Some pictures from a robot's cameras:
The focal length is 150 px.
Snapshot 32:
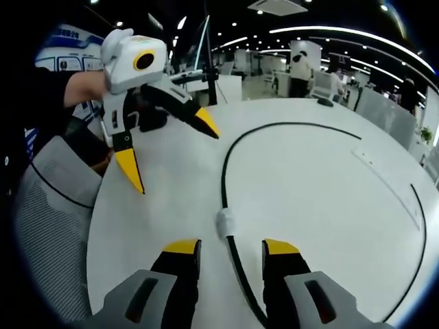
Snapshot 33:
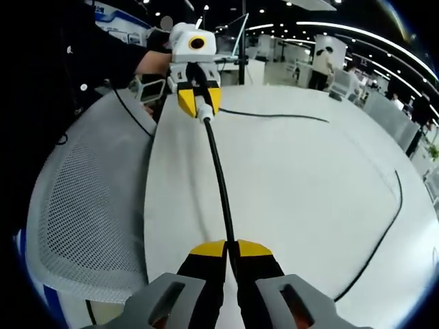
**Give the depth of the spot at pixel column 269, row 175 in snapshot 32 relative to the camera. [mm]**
223 millimetres.

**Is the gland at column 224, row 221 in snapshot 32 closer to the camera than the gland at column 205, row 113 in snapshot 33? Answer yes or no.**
Yes.

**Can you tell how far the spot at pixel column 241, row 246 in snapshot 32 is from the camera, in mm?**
141 millimetres.

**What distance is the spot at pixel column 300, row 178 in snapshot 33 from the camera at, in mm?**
238 millimetres.

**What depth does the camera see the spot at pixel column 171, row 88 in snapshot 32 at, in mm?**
174 millimetres.

